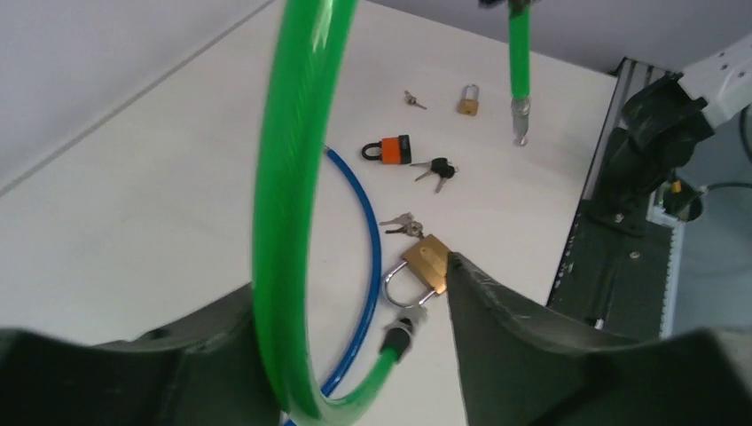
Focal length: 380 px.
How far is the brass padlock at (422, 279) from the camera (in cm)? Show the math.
True size ≈ 5.9 cm
Edges: (402, 259), (438, 294)
Size in pixels = √((438 - 402)² + (294 - 259)²) = 50 px
Distance from the camera = focal length · true size / size in pixels = 380 · 5.9 / 50 = 44.8 cm
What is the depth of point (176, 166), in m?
0.556
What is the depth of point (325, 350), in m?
0.415
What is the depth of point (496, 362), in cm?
8.5
